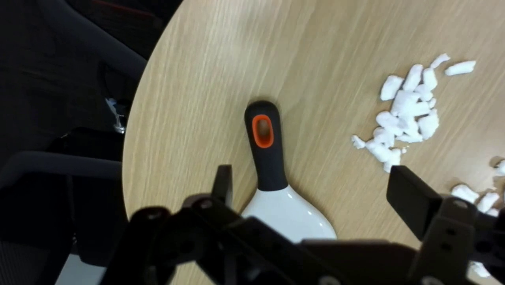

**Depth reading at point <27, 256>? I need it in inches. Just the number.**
27.5

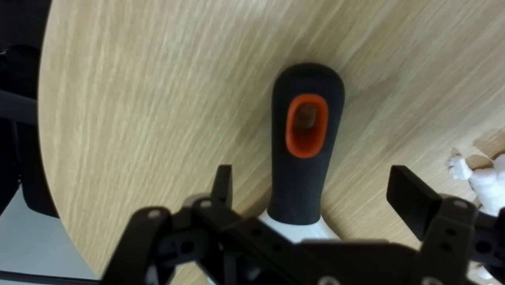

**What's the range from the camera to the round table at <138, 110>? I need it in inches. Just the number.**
7.4

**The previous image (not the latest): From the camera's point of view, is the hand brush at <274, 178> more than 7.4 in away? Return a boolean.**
true

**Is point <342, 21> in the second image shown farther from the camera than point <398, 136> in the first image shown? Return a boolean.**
false

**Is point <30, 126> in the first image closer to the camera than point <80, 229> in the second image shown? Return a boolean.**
false

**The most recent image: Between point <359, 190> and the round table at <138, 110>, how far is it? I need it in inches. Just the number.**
6.4

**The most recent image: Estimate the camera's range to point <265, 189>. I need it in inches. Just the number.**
8.8

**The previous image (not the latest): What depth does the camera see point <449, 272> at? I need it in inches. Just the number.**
2.9

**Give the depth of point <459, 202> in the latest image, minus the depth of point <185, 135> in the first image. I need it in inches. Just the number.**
-8.8

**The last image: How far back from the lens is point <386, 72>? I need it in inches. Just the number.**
6.0

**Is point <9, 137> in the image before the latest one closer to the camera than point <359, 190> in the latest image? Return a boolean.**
false

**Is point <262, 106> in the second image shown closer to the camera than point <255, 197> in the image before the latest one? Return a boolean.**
true

